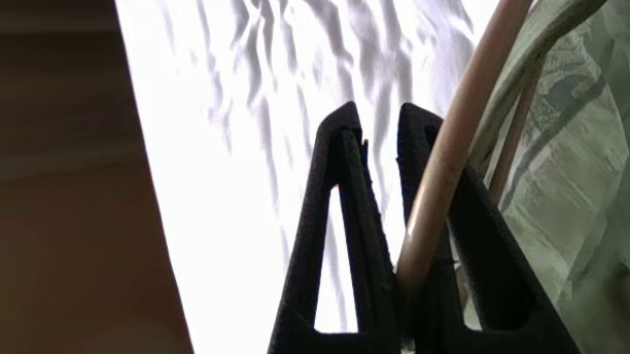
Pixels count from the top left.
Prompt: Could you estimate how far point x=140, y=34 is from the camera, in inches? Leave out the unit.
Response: 33.0

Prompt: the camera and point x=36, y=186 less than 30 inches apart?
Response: No

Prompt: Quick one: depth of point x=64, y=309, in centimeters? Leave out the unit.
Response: 170.0

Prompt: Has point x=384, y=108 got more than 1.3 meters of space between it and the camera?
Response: No

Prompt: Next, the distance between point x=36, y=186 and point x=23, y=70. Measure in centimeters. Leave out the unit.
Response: 28.6

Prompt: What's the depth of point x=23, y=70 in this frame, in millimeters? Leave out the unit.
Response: 1615

